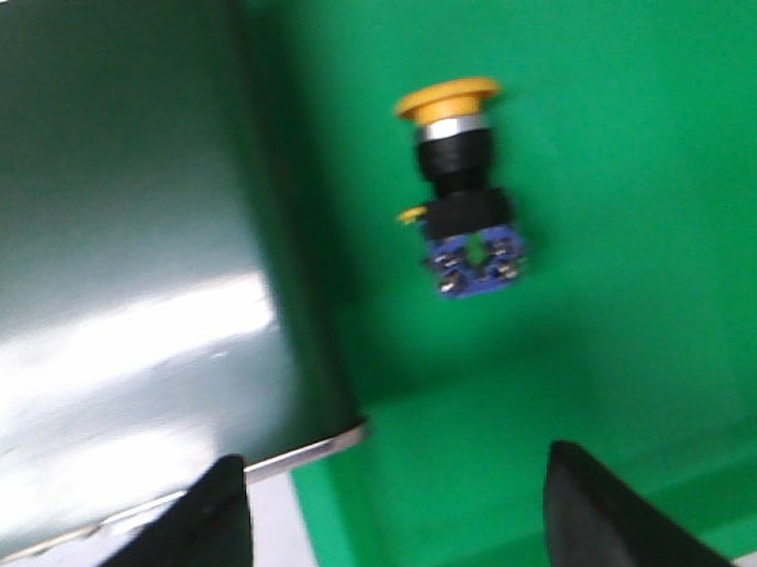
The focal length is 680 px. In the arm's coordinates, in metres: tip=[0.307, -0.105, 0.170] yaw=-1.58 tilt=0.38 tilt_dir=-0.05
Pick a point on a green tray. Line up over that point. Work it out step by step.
Green tray: pixel (619, 458)
Where the gripper would land: (400, 405)
Error right in the picture ≈ 0.089 m
Error up in the picture ≈ -0.024 m
Picture right, in the arm's axes = (cos(yaw), sin(yaw)) = (cos(-1.58), sin(-1.58)) = (-0.009, -1.000)
Picture up, in the arm's axes = (-sin(yaw), cos(yaw)) = (1.000, -0.009)
Move = error right × picture right + error up × picture up = 0.089 × (-0.009, -1.000) + (-0.024) × (1.000, -0.009) = (-0.025, -0.089) m
Goal = tip + move = (0.307, -0.105) + (-0.025, -0.089) = (0.282, -0.194) m
Distance to move = √((-0.025)² + (-0.089)²) = 0.092 m
Lined up before the move (within 0.02 m)? 0.092 ≥ 0.02, so no
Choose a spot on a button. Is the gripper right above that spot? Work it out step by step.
Button: pixel (462, 198)
Where the gripper would land: (400, 405)
Error right in the picture ≈ 0.024 m
Error up in the picture ≈ 0.077 m
Picture right, in the arm's axes = (cos(yaw), sin(yaw)) = (cos(-1.58), sin(-1.58)) = (-0.009, -1.000)
Picture up, in the arm's axes = (-sin(yaw), cos(yaw)) = (1.000, -0.009)
Move = error right × picture right + error up × picture up = 0.024 × (-0.009, -1.000) + 0.077 × (1.000, -0.009) = (0.077, -0.025) m
Goal = tip + move = (0.307, -0.105) + (0.077, -0.025) = (0.384, -0.130) m
Distance to move = √(0.077² + (-0.025)²) = 0.081 m
Lined up (within 0.02 m)? 0.081 ≥ 0.02, so no
